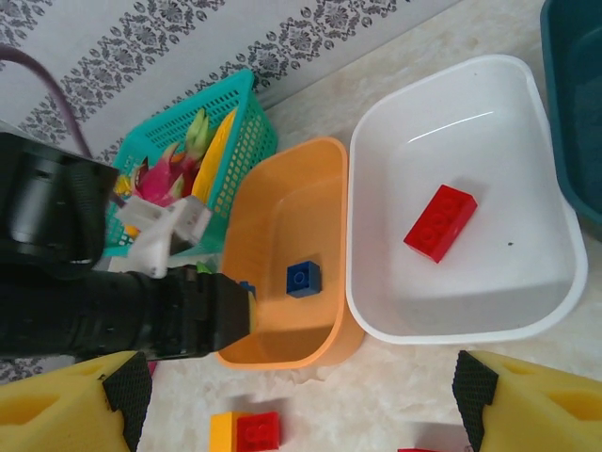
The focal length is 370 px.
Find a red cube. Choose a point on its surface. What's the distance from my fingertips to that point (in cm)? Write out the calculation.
Where the fingertips would meet: pixel (303, 369), depth ≈ 9.3 cm
Red cube: pixel (450, 209), depth ≈ 32.1 cm
Ahead = object depth - fingertip depth = 32.1 - 9.3 = 22.8 cm
Right of the fingertips ≈ 12.9 cm
Down from the fingertips ≈ -5.3 cm
Straight-line distance = sqrt(ahead^2 + right^2 + down^2) = sqrt(22.8^2 + 12.9^2 + (-5.3)^2) = 26.7 cm
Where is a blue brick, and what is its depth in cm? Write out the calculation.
Location: (304, 278)
Edge pixels: (287, 279), (321, 279)
Span in pixels = 321 - 287 = 34 px
True span ≈ 3.7 cm
Distance = focal length * true span / span in pixels = 370 * 3.7 / 34 = 40.3 cm
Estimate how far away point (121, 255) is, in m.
0.521
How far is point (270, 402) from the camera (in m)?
0.382
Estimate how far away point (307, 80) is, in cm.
57.8
